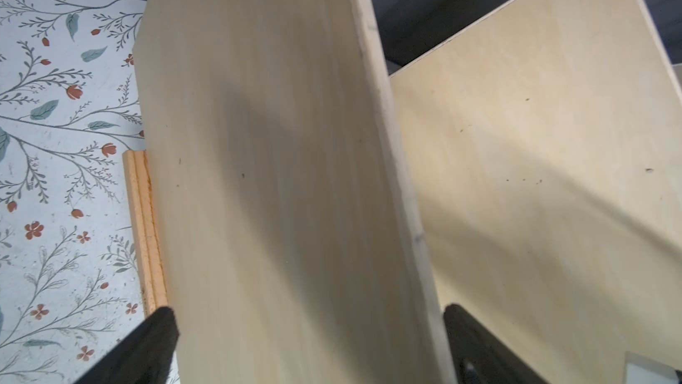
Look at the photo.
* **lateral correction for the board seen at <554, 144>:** right
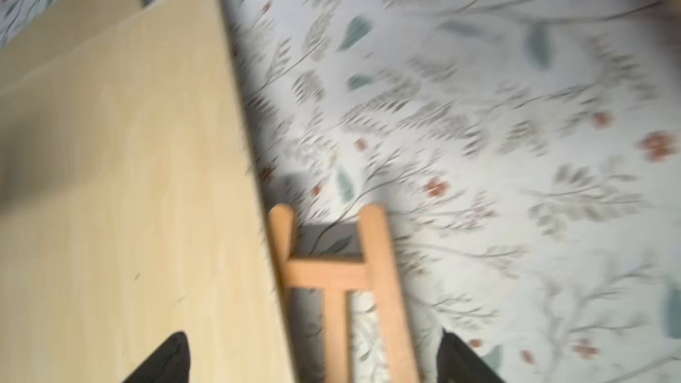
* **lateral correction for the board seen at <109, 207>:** left
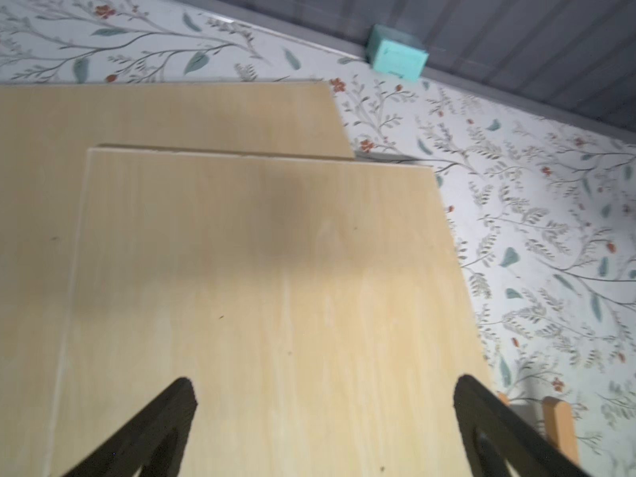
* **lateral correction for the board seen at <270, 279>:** left
